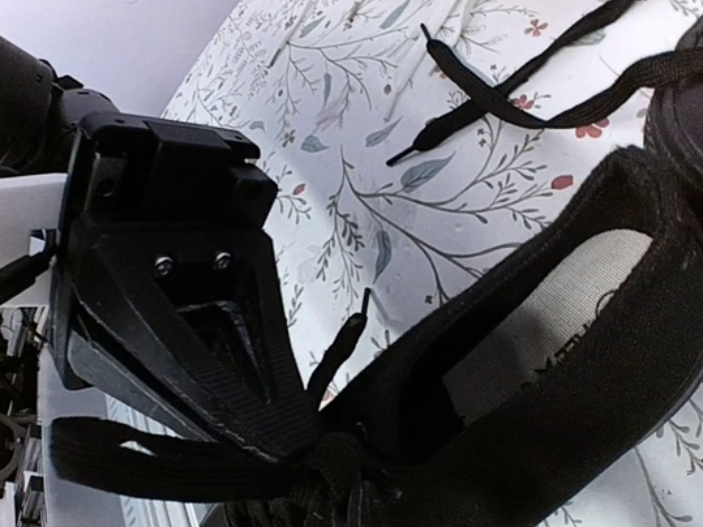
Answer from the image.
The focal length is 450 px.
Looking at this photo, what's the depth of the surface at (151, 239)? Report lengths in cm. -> 11.9
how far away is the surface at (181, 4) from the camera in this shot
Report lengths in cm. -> 57.3
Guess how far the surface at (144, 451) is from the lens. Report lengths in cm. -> 8.1
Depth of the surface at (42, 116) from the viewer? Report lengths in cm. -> 14.1
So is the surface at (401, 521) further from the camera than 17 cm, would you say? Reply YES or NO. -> NO
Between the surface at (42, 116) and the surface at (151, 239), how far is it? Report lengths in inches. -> 3.4
